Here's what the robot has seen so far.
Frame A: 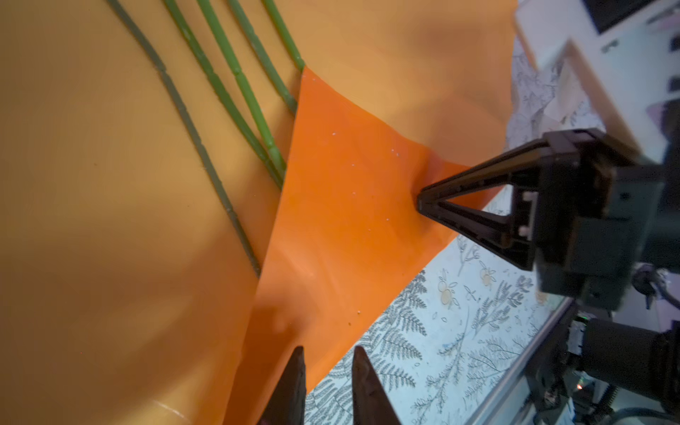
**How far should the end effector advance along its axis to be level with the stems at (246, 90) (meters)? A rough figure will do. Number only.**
0.09

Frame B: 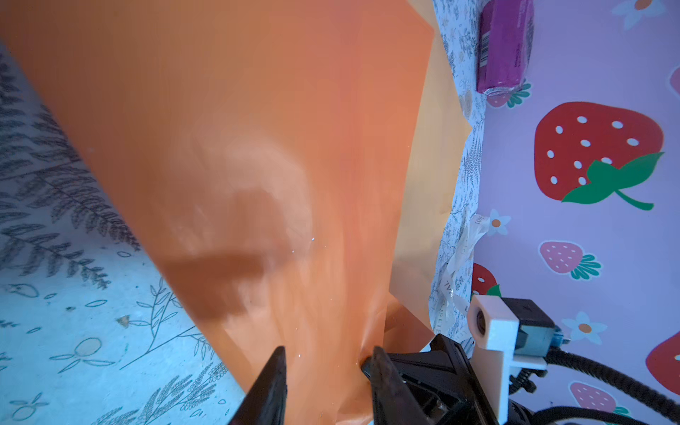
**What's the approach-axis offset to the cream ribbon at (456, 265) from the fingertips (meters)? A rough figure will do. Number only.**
0.31

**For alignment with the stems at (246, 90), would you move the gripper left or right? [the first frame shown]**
left

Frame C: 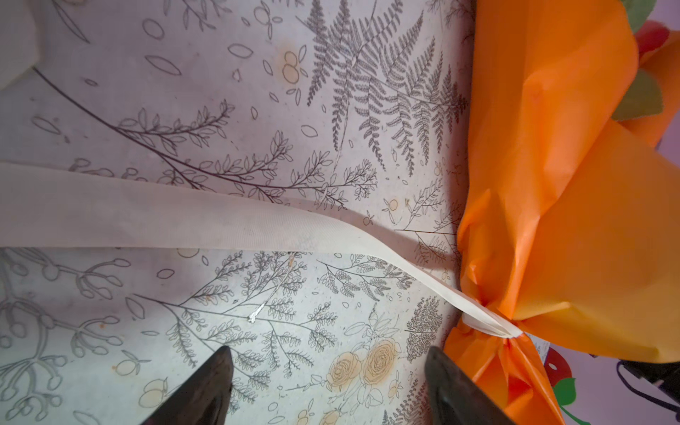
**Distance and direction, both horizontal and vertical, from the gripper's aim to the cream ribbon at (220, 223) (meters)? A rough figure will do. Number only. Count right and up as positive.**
(-0.05, 0.04)

